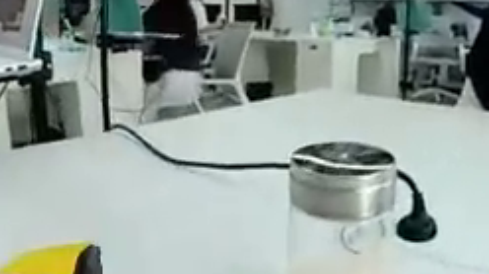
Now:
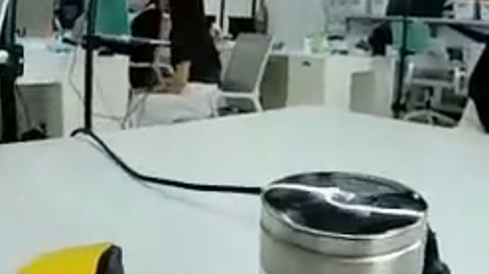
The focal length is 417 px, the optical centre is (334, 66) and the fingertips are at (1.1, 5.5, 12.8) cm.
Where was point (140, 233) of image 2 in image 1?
[179, 209]
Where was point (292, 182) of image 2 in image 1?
[307, 151]
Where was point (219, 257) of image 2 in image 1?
[250, 221]
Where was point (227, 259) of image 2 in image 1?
[257, 222]
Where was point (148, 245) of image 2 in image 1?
[187, 218]
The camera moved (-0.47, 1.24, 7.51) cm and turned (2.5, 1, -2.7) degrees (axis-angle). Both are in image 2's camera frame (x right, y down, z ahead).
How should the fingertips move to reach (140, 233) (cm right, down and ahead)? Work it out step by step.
Match in image 1: (179, 209)
Lens distortion: too large to triangulate
Estimated depth ≈ 30.3 cm
Right of the camera ≈ -16.2 cm
Down from the camera ≈ 14.1 cm
Offset = (right, down, depth) - fingertips = (-16.2, 14.1, 30.3) - (1.1, 5.5, 12.8) = (-17.3, 8.6, 17.5) cm
Would closing now pinch that exact spot? no
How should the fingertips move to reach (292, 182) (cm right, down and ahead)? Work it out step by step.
Match in image 1: (307, 151)
Lens distortion: too large to triangulate
Estimated depth ≈ 13.6 cm
Right of the camera = (x - centre x) × depth / focal length = (292 - 334) × 13.6 / 417 = -1.4 cm
Down from the camera = (y - centre y) × depth / focal length = (182 - 66) × 13.6 / 417 = 3.8 cm
Offset = (right, down, depth) - fingertips = (-1.4, 3.8, 13.6) - (1.1, 5.5, 12.8) = (-2.5, -1.7, 0.8) cm
Would closing now pinch that exact spot? maybe
